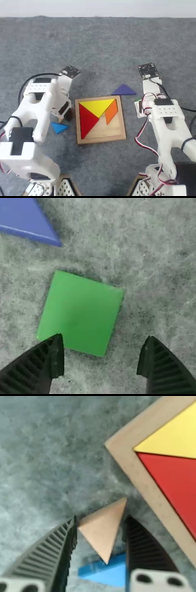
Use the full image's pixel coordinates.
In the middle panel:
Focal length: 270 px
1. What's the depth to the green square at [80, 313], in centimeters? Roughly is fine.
14
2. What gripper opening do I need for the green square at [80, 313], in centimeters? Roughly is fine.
4
